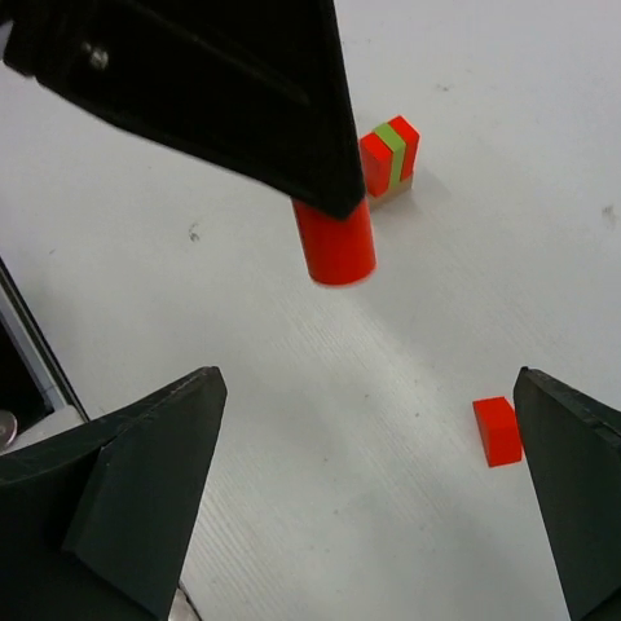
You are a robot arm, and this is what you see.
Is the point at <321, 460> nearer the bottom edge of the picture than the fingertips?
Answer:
Yes.
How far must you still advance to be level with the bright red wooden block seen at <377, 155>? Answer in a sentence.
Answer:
The axial distance from the jaws to the bright red wooden block seen at <377, 155> is 0.243 metres.
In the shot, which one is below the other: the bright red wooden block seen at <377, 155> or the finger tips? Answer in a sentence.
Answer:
The finger tips appear below the bright red wooden block seen at <377, 155> in the shot.
